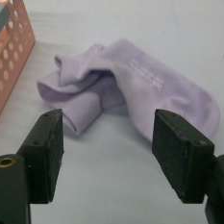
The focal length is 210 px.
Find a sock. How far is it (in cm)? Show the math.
Pixel: (139, 87)
Edges: (39, 81), (211, 97)
Span in pixels = sqrt((211 - 39)**2 + (97 - 81)**2) = 173 px
Actual span ~ 16.1 cm
Distance from the camera = focal length * actual span / span in pixels = 210 * 16.1 / 173 = 19.5 cm
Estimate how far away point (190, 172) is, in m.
0.07
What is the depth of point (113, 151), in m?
0.18
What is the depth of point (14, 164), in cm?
6.6
